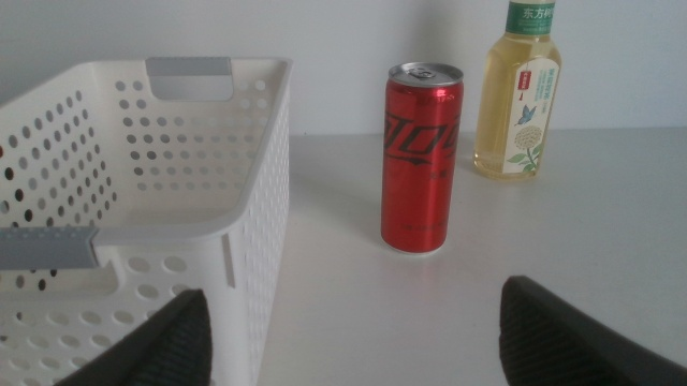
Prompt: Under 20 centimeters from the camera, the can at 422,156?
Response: no

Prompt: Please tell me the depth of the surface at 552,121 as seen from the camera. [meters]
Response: about 0.631 meters

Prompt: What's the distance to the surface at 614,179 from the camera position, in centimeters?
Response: about 51.6 centimeters

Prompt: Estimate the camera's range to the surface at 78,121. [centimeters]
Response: about 40.1 centimeters

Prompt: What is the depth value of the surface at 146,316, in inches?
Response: about 8.5 inches

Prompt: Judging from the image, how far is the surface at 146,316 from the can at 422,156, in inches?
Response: about 8.3 inches

